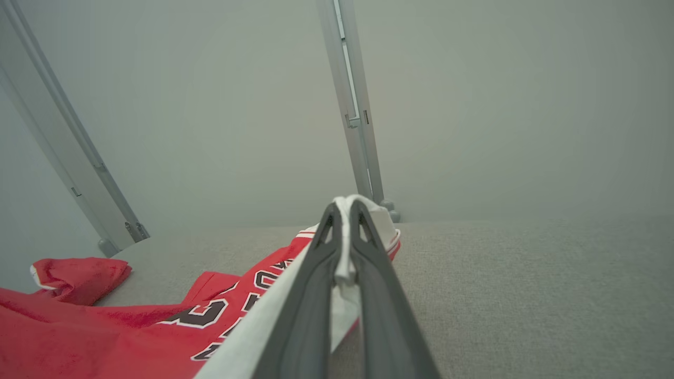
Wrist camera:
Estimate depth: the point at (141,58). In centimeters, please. Roughly 73.5cm.
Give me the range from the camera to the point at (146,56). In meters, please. Its depth is about 0.727m.
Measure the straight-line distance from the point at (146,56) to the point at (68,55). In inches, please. ~13.1in
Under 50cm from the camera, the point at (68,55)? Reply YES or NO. NO
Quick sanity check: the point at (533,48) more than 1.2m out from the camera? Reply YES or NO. NO
